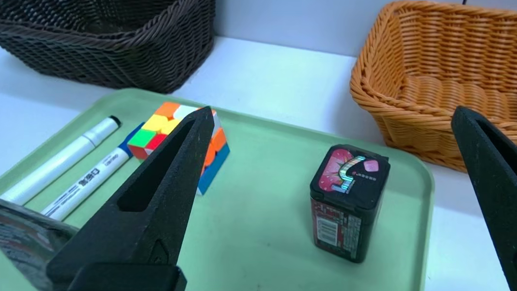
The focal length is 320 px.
[request] is the dark container seen at (350, 179) closer to the camera than the orange basket seen at (450, 54) or farther? one word please
[reply] closer
[request] On the screen, to get to the dark container seen at (350, 179), which vertical direction does the green tray seen at (249, 255) need to take?
[reply] up
[request] Direction check: does moving the orange basket seen at (450, 54) to the green tray seen at (249, 255) mean going left or right in the image?
[reply] left
